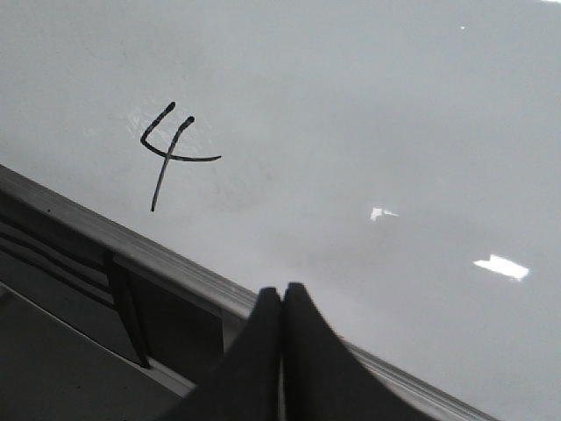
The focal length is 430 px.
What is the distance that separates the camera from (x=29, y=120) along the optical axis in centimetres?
35.4

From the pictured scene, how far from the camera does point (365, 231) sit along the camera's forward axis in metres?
0.274

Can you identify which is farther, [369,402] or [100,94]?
[100,94]

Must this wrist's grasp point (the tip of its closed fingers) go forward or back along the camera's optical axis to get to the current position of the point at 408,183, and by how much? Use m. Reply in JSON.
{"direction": "forward", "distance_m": 0.147}

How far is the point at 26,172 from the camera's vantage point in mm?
357

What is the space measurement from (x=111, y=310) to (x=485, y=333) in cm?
44.2

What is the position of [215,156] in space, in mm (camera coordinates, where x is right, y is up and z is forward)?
(-49, 32, 304)

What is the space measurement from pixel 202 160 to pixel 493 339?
0.718 ft

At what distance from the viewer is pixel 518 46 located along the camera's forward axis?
0.794ft

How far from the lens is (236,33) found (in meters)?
0.294

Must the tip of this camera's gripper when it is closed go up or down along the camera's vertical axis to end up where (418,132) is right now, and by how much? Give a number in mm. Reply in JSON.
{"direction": "up", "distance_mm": 73}

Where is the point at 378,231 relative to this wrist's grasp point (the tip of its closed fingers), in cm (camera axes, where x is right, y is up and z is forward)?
(5.9, 1.3, 15.5)

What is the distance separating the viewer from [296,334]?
87 mm

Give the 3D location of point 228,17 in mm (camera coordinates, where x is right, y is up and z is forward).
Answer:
(-38, 126, 295)

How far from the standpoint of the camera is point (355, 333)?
28.1 cm

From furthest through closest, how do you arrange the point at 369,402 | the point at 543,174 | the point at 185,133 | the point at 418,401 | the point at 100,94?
the point at 100,94 → the point at 185,133 → the point at 418,401 → the point at 543,174 → the point at 369,402

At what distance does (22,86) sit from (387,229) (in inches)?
12.30

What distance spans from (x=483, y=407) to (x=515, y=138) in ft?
0.527

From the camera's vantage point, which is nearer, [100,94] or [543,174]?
[543,174]

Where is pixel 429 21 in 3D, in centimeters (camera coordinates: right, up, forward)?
(8.6, 10.6, 25.6)

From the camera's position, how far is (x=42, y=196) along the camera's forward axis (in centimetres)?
34.9

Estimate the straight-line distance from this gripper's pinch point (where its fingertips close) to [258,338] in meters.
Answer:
0.033

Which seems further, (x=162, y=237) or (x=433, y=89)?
(x=162, y=237)

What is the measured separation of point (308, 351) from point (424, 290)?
0.204 m

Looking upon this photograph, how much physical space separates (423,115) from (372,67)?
4.4cm

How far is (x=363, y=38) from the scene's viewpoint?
26.8cm

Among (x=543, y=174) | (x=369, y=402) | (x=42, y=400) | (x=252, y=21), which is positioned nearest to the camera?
(x=369, y=402)
